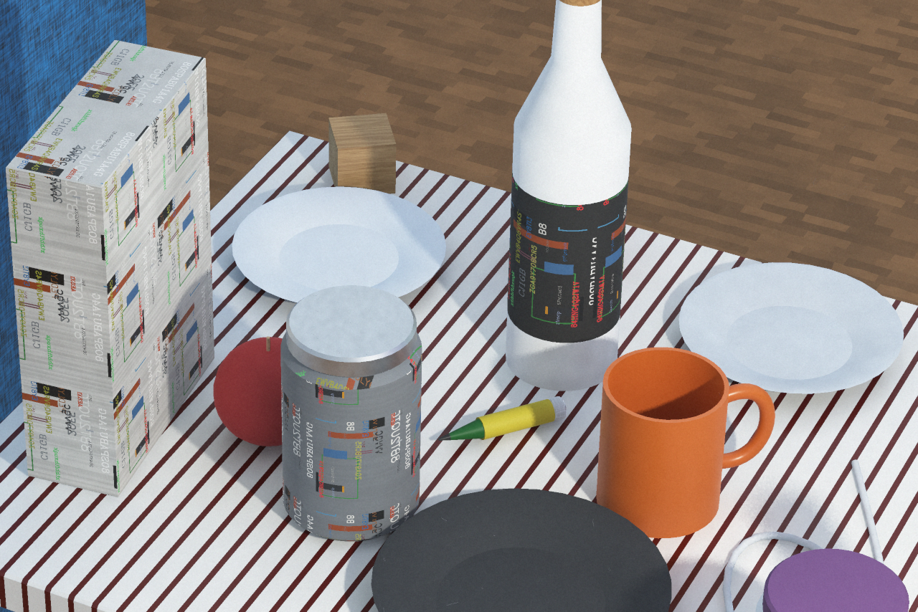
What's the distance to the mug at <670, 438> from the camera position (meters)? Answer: 1.98
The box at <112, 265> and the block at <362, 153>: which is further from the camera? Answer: block
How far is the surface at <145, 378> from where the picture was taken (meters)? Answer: 2.05
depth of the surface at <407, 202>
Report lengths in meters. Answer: 2.31
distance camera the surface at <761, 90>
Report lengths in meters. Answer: 3.89
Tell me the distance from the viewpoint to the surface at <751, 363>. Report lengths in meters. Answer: 2.18
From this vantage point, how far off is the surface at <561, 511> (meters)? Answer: 2.02
